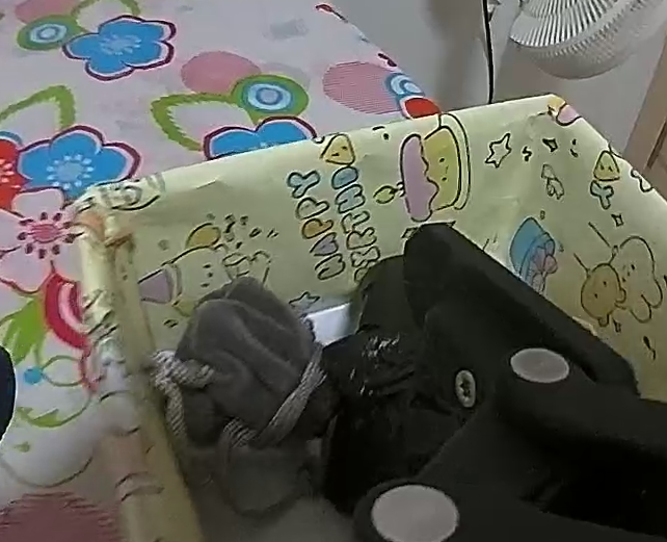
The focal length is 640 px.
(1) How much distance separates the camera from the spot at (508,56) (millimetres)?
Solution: Roughly 740 mm from the viewpoint.
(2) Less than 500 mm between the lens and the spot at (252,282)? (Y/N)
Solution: Y.
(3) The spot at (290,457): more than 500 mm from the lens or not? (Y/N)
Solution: N.
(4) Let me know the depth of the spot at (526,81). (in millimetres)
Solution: Close to 1077 mm.
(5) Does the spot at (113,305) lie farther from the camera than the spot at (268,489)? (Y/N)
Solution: N.
